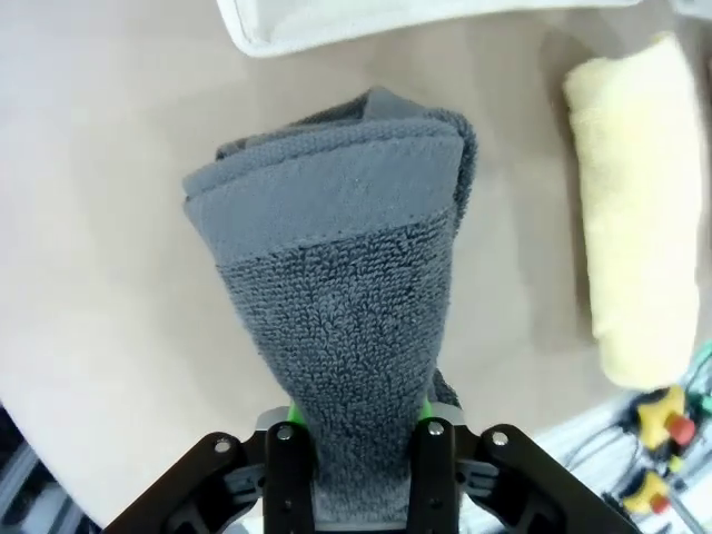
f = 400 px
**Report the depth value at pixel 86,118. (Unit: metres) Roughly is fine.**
I'd estimate 0.19 metres.

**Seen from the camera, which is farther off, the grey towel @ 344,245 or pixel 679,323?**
Pixel 679,323, it's more distant.

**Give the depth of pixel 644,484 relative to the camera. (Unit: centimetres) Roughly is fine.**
Pixel 644,484 sits about 53 centimetres away.

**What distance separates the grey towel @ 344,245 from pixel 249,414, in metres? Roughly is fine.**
Approximately 0.22 metres.

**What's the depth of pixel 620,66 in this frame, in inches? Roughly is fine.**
6 inches, roughly.

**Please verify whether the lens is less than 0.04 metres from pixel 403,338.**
No

